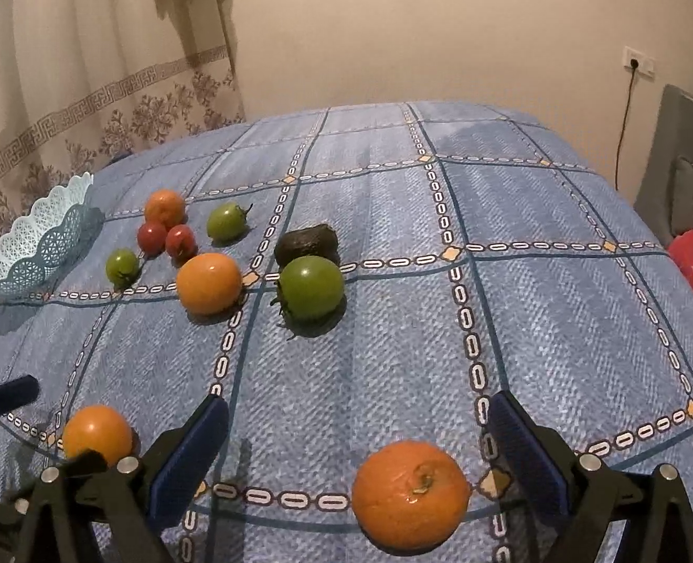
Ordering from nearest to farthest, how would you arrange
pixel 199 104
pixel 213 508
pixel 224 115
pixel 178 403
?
1. pixel 213 508
2. pixel 178 403
3. pixel 199 104
4. pixel 224 115

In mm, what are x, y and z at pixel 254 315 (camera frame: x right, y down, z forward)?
(-53, 19, 179)

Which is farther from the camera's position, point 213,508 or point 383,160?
point 383,160

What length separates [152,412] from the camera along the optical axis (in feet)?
0.46

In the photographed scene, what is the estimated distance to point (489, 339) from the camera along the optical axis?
0.460 feet

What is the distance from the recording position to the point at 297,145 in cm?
35.6

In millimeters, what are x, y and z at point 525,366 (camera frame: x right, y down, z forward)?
(81, 37, 126)

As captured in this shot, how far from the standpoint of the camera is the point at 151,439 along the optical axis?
12.7 cm

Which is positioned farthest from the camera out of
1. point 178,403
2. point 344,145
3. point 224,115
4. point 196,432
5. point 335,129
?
point 224,115

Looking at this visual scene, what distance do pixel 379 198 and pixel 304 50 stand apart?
1.00m

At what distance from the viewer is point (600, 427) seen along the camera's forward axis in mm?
94

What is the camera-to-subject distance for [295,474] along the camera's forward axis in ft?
0.37

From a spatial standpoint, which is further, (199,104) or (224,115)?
(224,115)

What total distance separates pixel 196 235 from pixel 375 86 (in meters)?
0.99

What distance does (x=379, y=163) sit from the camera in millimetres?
285

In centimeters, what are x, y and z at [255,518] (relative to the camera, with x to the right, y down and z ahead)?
(-3.8, 9.4, 10.0)

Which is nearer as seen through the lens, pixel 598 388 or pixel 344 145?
pixel 598 388

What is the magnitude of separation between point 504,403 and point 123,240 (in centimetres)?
34.4

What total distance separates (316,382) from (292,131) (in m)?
0.37

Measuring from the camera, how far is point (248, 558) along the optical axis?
0.09 m

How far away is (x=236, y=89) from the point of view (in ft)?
3.25

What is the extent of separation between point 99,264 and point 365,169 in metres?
0.27

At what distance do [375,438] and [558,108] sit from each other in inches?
51.35
